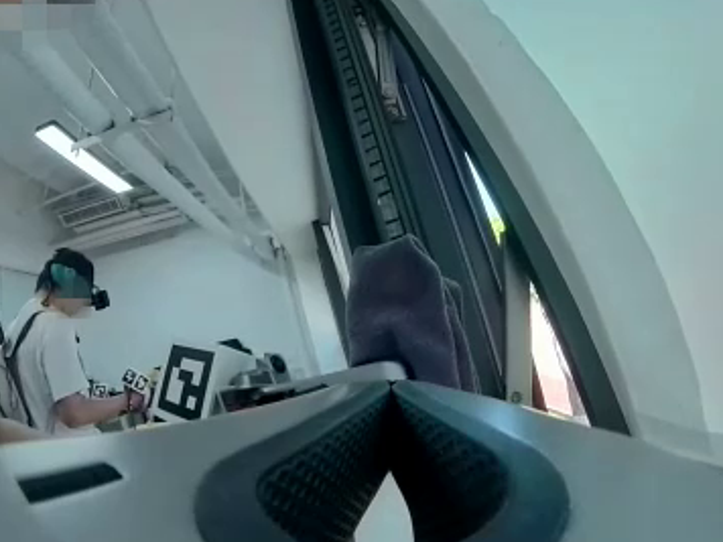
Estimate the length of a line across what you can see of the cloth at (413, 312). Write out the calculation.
True size ≈ 8.3 cm
Opposite edges: (346, 312), (459, 312)
Size in pixels = 459 − 346 = 113 px
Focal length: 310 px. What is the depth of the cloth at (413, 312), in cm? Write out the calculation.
Distance = focal length × true size / size in pixels = 310 × 8.3 / 113 = 22.8 cm
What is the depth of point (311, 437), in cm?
6.5
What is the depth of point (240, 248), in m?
2.631
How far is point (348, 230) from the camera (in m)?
0.282
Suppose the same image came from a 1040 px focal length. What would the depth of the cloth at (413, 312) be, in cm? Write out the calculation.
Distance = focal length × true size / size in pixels = 1040 × 8.3 / 113 = 76.4 cm
